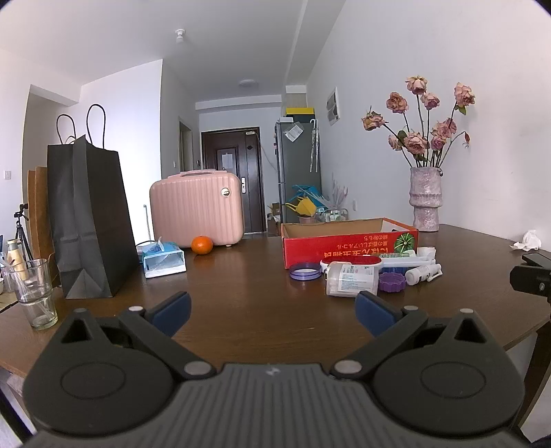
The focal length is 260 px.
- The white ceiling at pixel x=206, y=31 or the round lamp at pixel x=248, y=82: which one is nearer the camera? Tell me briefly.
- The nearer one is the white ceiling.
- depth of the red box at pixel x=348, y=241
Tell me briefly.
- Around 21.8 inches.
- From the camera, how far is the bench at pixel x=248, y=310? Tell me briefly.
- 15.3 inches from the camera.
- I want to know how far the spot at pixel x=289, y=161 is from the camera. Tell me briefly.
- Maybe 132.5 inches.
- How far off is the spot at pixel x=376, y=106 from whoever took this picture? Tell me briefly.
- Depth: 60.5 inches.
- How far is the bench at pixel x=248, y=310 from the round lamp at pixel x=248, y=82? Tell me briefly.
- ~168.0 inches
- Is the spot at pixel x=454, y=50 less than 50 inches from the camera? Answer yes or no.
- Yes
